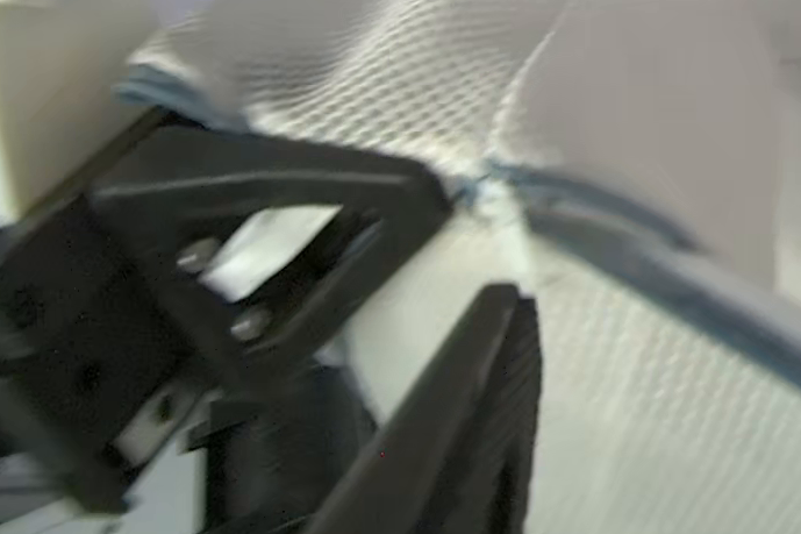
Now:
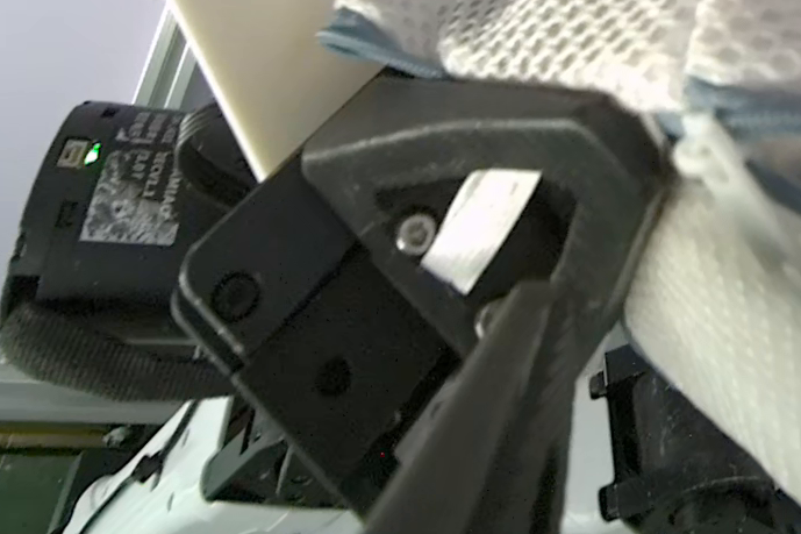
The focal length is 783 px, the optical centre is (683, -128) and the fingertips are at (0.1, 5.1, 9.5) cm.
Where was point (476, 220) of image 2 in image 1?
[264, 243]
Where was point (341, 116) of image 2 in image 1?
[111, 150]
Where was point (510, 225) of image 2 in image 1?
[301, 247]
